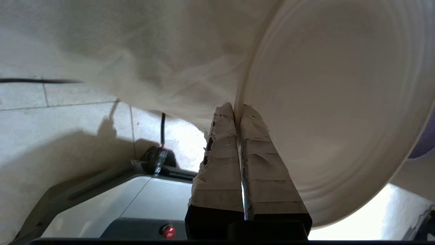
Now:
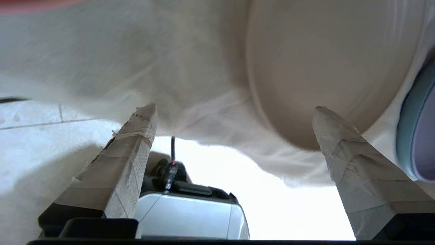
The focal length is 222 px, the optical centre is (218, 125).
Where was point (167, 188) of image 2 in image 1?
[156, 171]
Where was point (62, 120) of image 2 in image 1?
[47, 105]
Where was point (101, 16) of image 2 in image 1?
out of view
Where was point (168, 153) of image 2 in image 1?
[158, 140]
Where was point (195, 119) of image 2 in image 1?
[186, 85]
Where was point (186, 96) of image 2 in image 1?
[178, 60]
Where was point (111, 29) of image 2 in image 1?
out of view
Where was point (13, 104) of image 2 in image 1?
out of view
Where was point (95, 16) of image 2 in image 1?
out of view
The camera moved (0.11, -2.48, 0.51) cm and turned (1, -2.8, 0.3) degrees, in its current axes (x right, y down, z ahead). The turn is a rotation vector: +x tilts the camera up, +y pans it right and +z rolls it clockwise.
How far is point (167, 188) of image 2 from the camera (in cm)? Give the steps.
Match in image 1: (156, 171)
Lens distortion: small
With the camera's turn undone = (156, 171) rotated by (-1, 2.8, -0.3) degrees = (168, 175)
Shift in y = 175 − 188 = -13 px
Pixels from centre = 175 − 125 = 50 px
Depth = (focal length × move down − pixels from centre × move ahead) ÷ shift = (222 × (-2.48) − 50 × 0.51) ÷ (-13) = (-550.56 − 25.5) ÷ (-13) = -576.06 ÷ (-13) = 44.3 cm
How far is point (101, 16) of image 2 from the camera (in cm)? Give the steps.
Match in image 1: out of view, so can't triangulate
Estimated depth ≈ 12.0 cm
